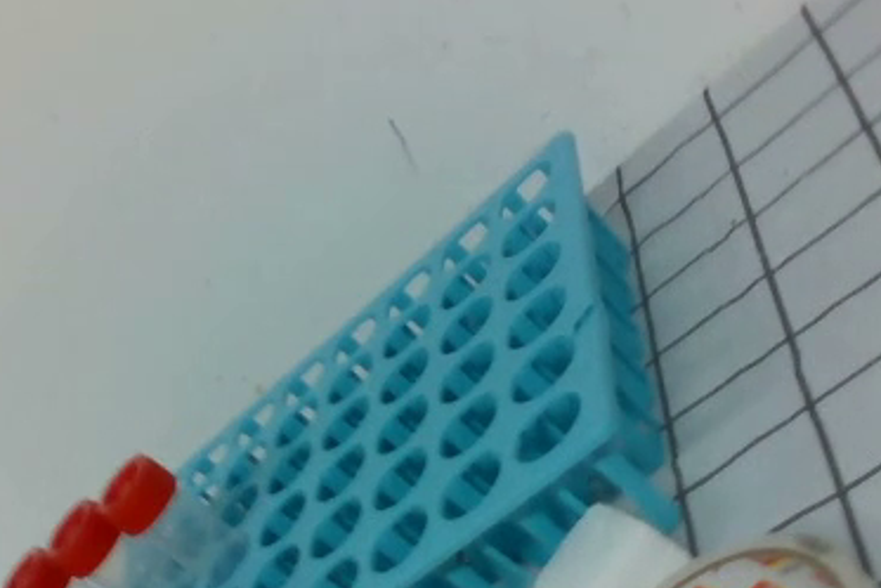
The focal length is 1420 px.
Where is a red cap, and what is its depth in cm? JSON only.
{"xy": [142, 487], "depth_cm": 53.7}
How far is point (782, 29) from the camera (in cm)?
56.8
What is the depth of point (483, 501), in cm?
42.5
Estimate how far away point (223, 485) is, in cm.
62.6
